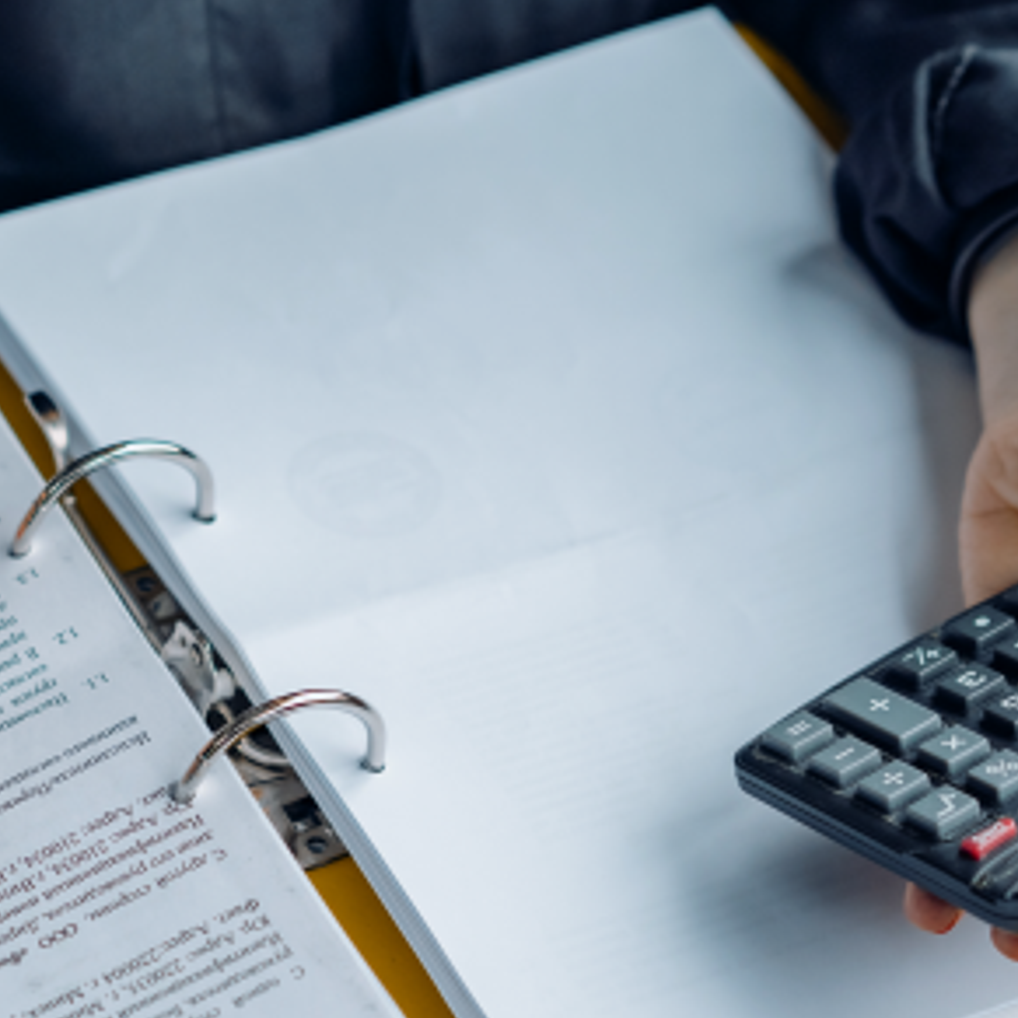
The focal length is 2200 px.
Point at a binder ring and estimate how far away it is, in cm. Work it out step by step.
Location: (285, 711)
Edges: (173, 785), (376, 711)
Size in the image = √((376 − 173)² + (785 − 711)²) = 216 px
Real size ≈ 4.8 cm
Distance = focal length × real size / size in the image = 2200 × 4.8 / 216 = 48.9 cm
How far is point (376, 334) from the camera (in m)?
0.62
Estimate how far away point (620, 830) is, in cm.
51.2
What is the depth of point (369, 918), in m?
0.51
